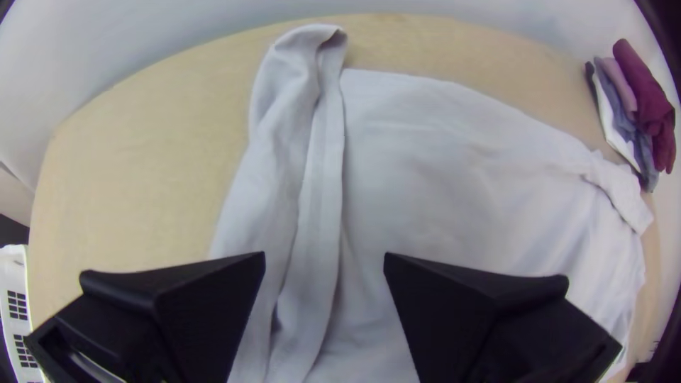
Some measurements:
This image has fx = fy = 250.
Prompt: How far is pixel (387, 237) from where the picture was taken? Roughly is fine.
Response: 0.14m.

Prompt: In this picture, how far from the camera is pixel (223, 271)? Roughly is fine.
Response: About 0.07m.

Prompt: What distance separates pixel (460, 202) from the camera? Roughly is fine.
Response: Around 0.15m.

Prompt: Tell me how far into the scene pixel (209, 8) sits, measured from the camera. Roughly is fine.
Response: Close to 0.21m.

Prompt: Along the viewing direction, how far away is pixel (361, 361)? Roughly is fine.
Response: It's about 0.12m away.

